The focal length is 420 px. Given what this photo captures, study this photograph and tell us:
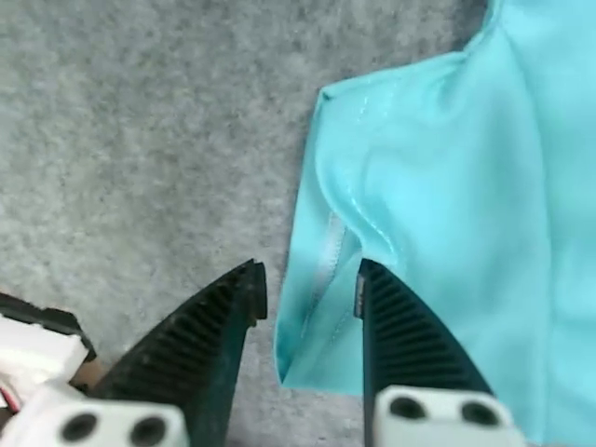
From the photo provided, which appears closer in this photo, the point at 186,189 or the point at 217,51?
the point at 217,51

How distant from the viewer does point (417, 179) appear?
12.4 cm

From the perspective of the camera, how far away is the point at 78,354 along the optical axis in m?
0.166

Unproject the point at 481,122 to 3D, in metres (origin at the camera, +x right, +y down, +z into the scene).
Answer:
(0.051, -0.026, 0.115)

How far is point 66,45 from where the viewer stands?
0.115 m

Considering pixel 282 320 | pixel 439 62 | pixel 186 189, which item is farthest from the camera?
pixel 282 320

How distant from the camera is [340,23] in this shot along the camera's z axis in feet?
0.353

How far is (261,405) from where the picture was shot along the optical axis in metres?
0.186

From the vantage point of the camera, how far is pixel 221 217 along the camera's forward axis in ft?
0.456

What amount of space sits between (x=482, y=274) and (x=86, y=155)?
5.10 inches

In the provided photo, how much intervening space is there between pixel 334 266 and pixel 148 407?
0.264 feet

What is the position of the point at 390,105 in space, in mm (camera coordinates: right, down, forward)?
(27, -30, 115)

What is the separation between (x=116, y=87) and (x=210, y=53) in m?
0.029

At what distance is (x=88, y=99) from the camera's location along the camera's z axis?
0.402ft

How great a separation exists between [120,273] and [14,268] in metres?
0.039

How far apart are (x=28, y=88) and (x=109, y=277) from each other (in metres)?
0.068

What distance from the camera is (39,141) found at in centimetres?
13.0

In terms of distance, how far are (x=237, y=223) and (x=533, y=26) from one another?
0.323 ft

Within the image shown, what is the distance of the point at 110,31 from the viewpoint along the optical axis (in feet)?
0.370

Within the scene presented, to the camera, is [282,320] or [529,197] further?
[282,320]

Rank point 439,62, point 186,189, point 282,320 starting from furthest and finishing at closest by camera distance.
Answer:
point 282,320, point 186,189, point 439,62

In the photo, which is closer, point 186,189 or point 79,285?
point 186,189

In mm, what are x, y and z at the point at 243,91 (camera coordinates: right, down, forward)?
(-14, -35, 118)
